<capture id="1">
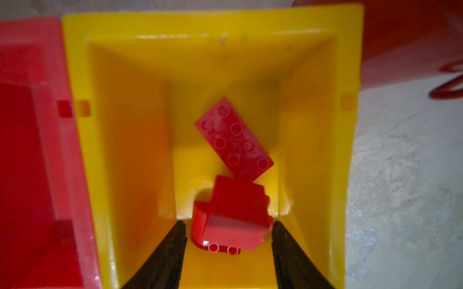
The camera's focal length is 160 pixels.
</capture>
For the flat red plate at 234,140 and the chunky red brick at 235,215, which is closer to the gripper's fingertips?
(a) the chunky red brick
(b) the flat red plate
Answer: a
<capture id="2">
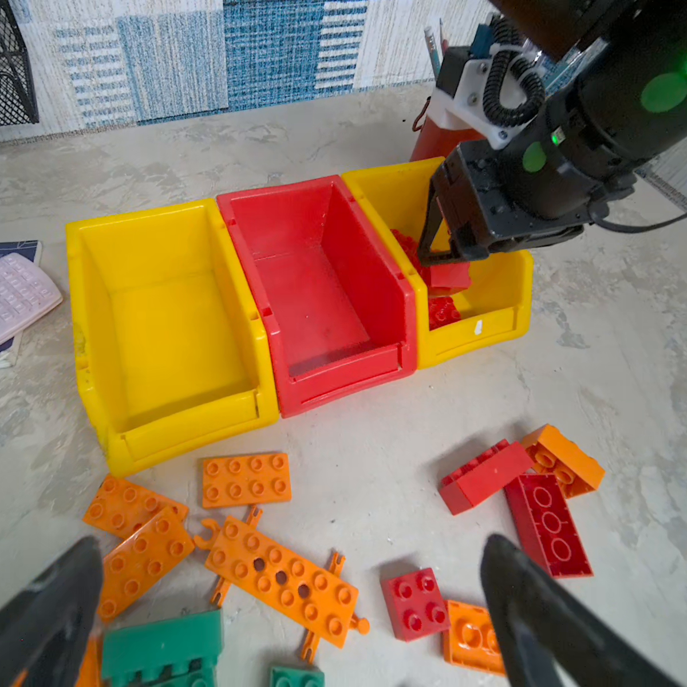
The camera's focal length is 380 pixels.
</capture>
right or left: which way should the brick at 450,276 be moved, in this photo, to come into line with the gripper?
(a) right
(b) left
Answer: b
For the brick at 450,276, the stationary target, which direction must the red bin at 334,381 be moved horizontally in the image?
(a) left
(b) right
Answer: b
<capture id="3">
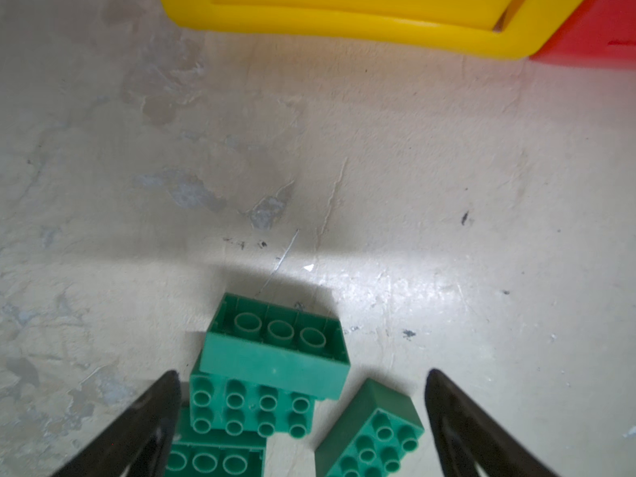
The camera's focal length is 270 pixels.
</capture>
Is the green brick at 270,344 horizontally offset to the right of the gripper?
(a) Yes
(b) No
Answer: b
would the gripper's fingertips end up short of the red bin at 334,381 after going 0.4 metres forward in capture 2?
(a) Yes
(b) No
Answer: b
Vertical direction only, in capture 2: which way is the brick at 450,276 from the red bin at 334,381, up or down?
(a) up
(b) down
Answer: a
